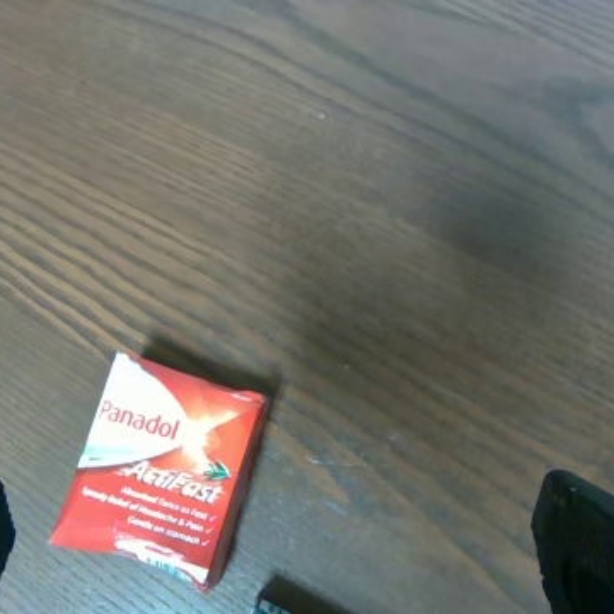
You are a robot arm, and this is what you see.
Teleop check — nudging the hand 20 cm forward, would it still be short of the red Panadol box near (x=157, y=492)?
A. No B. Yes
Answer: A
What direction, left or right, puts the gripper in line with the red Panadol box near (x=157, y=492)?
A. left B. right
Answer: A
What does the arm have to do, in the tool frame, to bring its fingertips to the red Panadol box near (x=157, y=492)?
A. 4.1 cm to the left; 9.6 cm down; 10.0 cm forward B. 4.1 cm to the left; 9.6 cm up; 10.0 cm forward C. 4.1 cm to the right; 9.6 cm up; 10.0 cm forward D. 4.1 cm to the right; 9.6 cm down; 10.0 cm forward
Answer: A
